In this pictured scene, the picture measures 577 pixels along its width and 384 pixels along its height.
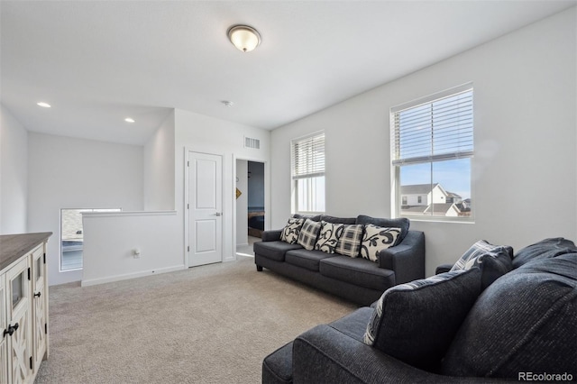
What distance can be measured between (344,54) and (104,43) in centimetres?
243

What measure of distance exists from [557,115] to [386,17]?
5.51 ft

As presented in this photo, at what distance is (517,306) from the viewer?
61cm

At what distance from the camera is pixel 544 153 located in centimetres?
210

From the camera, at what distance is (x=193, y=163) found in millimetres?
4238

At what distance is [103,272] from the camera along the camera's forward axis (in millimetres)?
3459

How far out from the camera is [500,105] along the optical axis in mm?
2316

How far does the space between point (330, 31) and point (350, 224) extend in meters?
2.32

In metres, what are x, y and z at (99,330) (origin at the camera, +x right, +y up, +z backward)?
(-1.68, -1.23, -2.13)

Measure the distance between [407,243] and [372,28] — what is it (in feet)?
7.16

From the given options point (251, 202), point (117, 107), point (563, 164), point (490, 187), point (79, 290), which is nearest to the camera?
point (563, 164)

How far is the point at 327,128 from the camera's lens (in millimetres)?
4074

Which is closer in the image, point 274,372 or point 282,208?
point 274,372

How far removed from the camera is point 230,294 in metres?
2.91

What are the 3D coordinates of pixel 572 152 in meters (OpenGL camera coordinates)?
(2.34, 0.32, -1.97)

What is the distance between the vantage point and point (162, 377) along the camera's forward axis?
1553 mm

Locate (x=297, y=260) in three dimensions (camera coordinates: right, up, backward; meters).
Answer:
(0.12, -0.88, -3.08)

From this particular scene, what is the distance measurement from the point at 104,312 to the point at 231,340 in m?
1.55

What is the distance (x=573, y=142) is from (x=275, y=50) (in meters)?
2.75

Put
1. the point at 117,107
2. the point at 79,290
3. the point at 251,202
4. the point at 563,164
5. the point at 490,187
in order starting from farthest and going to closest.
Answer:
1. the point at 251,202
2. the point at 117,107
3. the point at 79,290
4. the point at 490,187
5. the point at 563,164

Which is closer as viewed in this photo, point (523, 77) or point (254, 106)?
point (523, 77)

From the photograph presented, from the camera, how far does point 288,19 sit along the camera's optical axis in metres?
2.07

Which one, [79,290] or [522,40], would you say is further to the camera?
[79,290]
